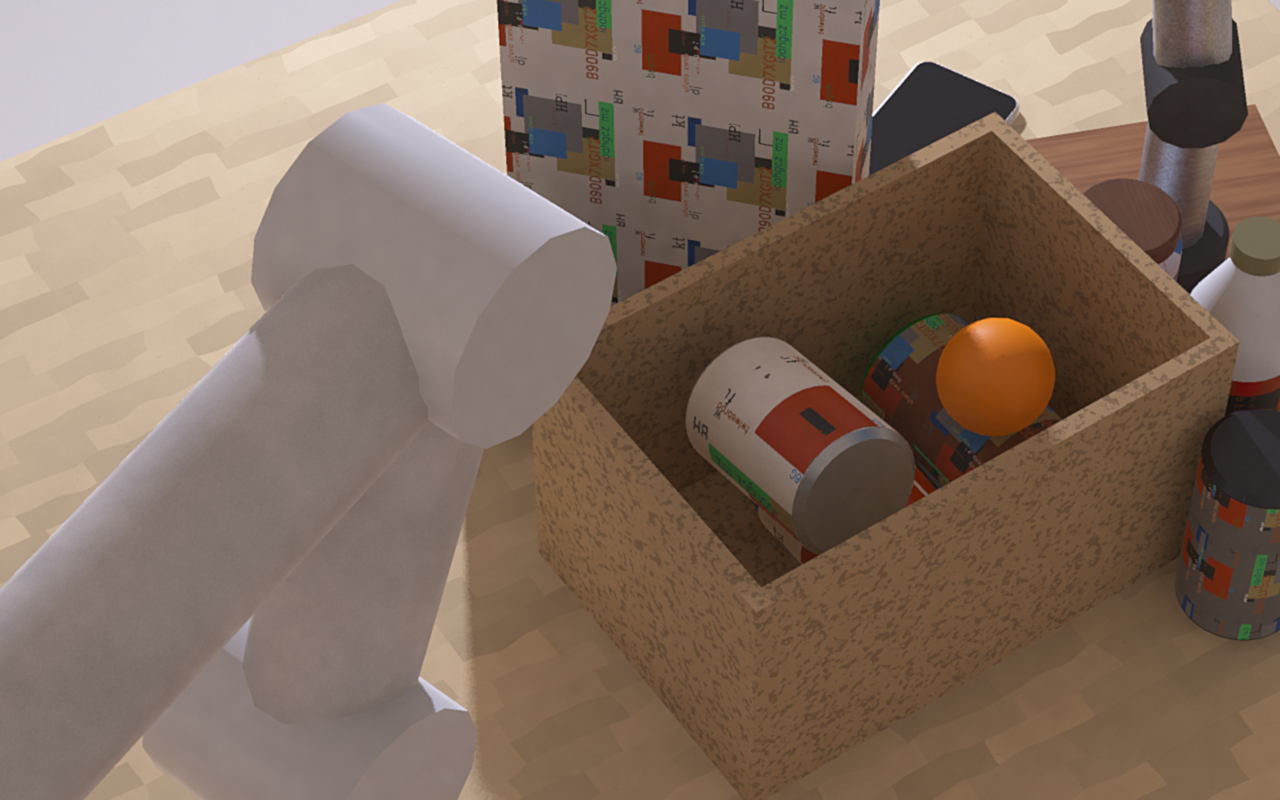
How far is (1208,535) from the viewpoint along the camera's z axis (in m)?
1.65

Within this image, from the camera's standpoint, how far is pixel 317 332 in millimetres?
1258

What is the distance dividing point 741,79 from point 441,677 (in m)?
0.35

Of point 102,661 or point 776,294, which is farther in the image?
point 776,294

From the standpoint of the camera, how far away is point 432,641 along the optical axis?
1706 millimetres

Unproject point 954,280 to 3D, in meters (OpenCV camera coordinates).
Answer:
(0.177, -0.067, 1.789)

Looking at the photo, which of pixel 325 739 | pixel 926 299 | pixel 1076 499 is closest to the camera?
pixel 325 739

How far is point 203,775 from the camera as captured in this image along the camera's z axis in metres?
1.41

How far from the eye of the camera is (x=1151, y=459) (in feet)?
5.38

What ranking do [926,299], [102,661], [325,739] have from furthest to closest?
[926,299]
[325,739]
[102,661]

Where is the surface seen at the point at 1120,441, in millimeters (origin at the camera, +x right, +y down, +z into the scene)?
(243, 21, 1608)

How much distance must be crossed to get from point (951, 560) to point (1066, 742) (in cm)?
14.1

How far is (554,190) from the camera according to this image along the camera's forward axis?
5.823 feet

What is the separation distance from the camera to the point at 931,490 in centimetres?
167.5

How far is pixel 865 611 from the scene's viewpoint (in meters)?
1.57

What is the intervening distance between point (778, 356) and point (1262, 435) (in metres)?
0.25

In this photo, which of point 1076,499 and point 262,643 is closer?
point 262,643

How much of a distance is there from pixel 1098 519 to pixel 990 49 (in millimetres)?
446

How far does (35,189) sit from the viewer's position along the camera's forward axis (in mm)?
1925

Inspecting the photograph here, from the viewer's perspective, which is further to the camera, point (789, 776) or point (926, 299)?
point (926, 299)

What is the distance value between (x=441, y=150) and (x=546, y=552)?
47.1 centimetres

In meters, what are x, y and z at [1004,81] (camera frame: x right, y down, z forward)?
(0.226, -0.198, 1.978)

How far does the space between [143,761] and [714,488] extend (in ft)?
1.14
